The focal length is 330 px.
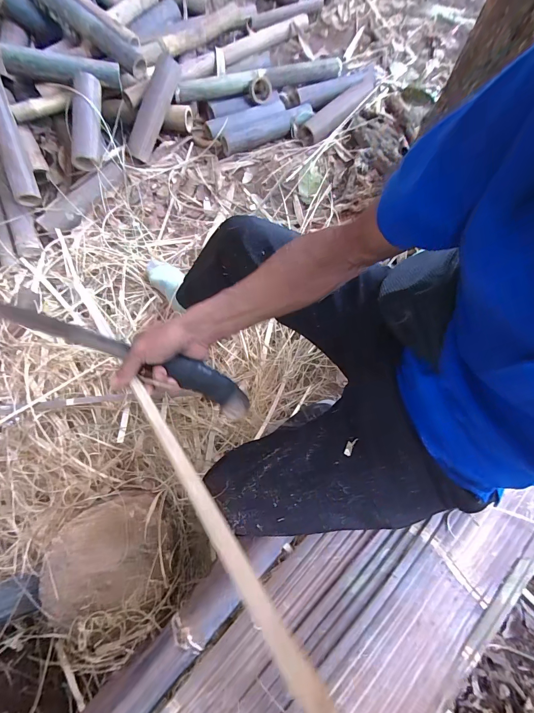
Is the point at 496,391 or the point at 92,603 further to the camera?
the point at 92,603

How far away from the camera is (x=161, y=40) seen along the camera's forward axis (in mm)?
1126

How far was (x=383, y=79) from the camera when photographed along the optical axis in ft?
4.424

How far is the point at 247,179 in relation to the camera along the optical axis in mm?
1163

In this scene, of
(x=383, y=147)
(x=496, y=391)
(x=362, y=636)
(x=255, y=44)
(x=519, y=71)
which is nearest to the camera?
(x=519, y=71)

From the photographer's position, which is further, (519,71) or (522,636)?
(522,636)

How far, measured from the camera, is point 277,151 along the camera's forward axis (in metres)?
1.209

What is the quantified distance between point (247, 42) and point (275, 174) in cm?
63.0

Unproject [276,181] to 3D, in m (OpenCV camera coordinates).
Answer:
(0.034, -0.624, 1.165)

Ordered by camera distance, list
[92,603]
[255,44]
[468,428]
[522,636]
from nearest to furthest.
[468,428] < [92,603] < [522,636] < [255,44]

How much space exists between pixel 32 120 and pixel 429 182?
1.352 metres

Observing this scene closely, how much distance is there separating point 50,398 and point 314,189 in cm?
104.4

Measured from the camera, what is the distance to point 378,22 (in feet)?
4.987

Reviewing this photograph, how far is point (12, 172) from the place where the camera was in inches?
38.72

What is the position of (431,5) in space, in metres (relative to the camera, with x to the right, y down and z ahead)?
(0.789, -1.685, 1.571)

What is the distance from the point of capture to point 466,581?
20.54 inches

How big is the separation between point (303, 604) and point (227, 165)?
1.265 meters

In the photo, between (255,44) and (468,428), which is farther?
(255,44)

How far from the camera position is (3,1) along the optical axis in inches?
39.63

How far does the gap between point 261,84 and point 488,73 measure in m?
0.845

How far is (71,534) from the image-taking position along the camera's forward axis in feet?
2.170

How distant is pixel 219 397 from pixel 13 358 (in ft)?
2.536

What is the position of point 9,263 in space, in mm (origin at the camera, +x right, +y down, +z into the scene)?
(-792, -285, 1004)
